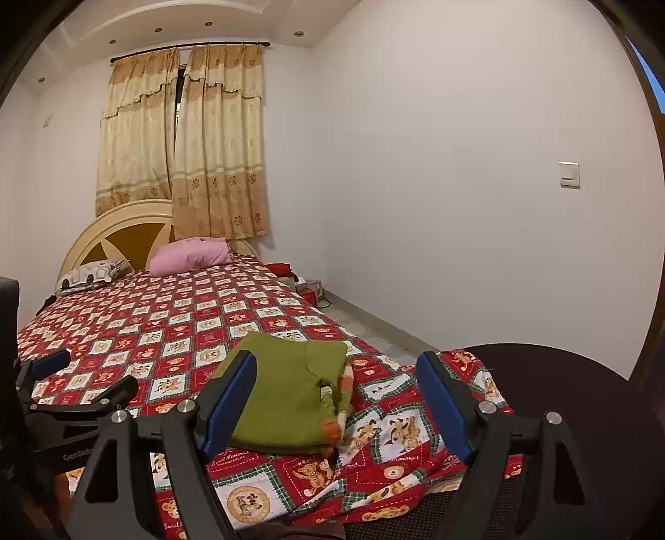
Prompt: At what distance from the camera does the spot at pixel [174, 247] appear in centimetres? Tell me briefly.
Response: About 148.4 cm.

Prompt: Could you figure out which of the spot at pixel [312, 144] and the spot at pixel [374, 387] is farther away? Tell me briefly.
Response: the spot at pixel [312, 144]

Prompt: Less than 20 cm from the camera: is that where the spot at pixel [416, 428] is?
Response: no

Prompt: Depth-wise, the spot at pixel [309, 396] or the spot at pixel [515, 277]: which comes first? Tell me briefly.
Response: The spot at pixel [309, 396] is closest.

